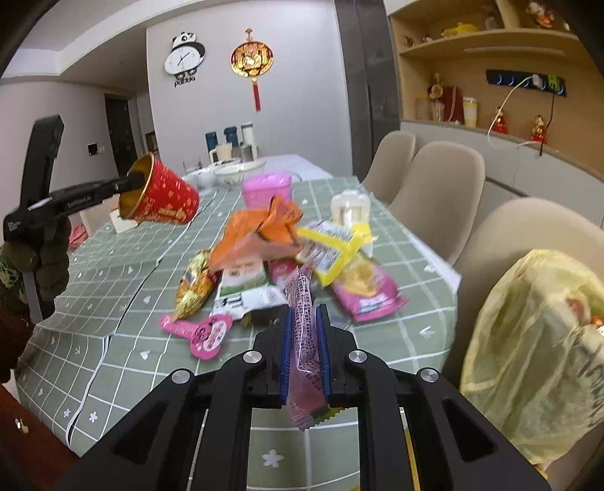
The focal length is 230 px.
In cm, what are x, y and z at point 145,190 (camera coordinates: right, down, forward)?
(-15.6, -6.3, 18.7)

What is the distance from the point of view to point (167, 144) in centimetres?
171.9

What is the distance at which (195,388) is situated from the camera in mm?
64

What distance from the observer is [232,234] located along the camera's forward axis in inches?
12.23

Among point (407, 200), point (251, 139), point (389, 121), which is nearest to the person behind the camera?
point (407, 200)

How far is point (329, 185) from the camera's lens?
2.029 ft

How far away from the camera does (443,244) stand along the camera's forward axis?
2.605ft

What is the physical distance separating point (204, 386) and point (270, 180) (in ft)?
1.12

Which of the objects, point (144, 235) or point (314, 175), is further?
point (314, 175)

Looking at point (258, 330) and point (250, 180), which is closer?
point (258, 330)

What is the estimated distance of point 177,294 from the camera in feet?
0.78

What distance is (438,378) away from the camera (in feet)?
0.20

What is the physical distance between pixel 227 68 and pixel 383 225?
6.757 ft

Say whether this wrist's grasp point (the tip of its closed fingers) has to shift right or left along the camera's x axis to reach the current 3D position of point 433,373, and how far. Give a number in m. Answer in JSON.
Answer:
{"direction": "right", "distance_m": 0.045}

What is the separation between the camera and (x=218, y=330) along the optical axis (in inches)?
7.98

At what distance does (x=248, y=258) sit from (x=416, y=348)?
196mm

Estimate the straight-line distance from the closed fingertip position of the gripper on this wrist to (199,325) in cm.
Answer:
14.3

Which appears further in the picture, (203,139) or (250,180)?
(203,139)

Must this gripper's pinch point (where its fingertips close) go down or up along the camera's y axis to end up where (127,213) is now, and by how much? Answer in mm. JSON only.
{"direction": "up", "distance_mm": 82}

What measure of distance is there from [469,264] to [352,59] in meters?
2.02

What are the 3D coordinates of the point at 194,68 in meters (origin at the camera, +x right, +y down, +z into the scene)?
(-0.952, -1.633, 1.399)

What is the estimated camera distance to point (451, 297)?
9.09 inches

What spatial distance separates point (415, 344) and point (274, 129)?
210.6cm

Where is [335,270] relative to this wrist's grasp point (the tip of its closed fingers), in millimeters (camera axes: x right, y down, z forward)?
(34, -19, 116)

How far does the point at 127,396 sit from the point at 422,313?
0.32 metres

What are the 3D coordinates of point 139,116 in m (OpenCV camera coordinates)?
(-2.916, -2.463, 2.866)

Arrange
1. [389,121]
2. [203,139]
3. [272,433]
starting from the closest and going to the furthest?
[272,433], [389,121], [203,139]
